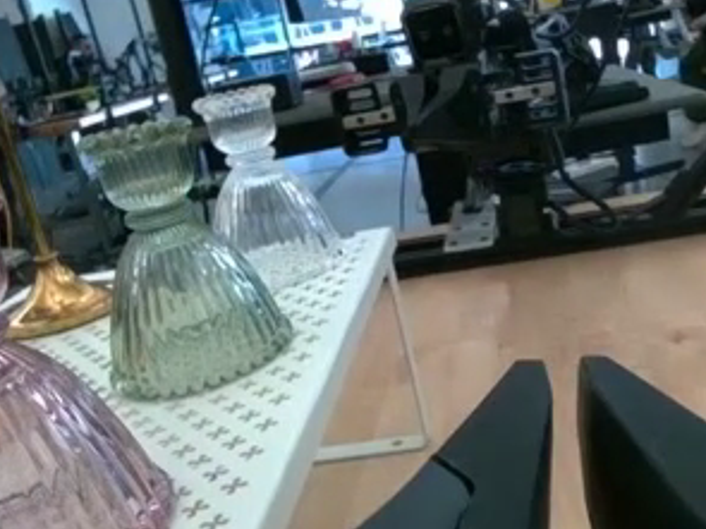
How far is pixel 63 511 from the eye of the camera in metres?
0.188

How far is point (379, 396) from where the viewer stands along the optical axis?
55.1 centimetres

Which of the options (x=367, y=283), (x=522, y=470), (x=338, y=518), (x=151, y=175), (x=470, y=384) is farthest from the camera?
(x=470, y=384)

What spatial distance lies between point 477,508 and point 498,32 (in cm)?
60.4

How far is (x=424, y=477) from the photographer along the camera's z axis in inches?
2.80

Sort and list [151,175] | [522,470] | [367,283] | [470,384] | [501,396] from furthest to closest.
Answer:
[470,384], [367,283], [151,175], [501,396], [522,470]

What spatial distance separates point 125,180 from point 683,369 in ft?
1.199

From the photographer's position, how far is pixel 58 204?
15.466 ft

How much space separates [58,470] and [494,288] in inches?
21.57

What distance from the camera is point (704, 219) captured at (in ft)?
2.315

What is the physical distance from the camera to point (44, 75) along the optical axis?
5027 millimetres

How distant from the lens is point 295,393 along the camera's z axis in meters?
0.266

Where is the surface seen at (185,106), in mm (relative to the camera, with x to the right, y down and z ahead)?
(-239, -233, 1191)

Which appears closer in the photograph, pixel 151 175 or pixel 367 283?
pixel 151 175

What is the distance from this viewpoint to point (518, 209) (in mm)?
753

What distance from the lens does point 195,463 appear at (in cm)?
23.9

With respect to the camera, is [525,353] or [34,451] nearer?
[34,451]

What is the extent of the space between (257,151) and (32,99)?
4.991m

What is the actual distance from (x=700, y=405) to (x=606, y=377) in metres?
0.391

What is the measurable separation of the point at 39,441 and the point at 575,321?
470 mm

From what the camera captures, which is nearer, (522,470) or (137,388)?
(522,470)

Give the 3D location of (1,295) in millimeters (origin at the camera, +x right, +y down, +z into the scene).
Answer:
(-80, 7, 196)

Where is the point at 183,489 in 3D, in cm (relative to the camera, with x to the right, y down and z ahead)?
(-4.5, 6.2, 22.6)
